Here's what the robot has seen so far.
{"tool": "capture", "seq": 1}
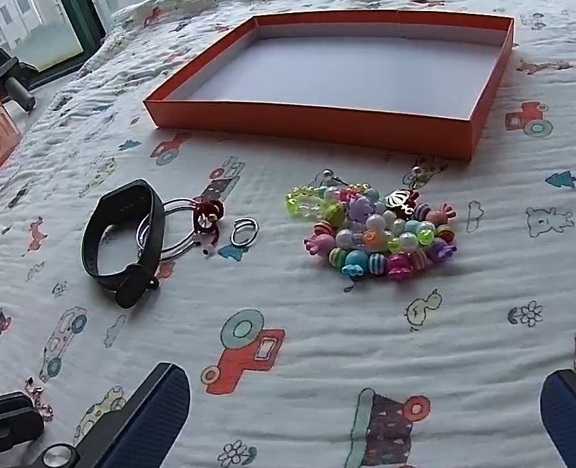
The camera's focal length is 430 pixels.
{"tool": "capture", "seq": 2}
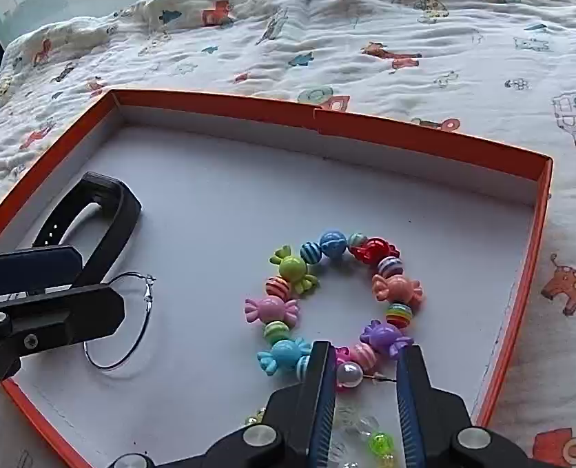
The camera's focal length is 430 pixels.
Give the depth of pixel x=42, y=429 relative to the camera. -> 13.2 cm
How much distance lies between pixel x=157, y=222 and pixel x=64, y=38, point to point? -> 41.0 cm
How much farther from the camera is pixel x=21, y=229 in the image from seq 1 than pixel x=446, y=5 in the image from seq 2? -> 4.8 cm
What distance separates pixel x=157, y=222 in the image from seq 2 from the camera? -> 22.8 cm
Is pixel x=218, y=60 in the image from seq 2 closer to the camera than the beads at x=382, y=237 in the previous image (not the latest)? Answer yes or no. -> No
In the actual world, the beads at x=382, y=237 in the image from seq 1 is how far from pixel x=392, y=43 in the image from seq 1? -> 27.1 cm
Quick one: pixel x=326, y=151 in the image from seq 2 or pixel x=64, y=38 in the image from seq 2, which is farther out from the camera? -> Pixel x=64, y=38 in the image from seq 2
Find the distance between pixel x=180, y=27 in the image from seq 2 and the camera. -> 41.0 cm
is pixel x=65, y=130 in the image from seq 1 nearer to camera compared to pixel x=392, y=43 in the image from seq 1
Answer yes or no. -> No
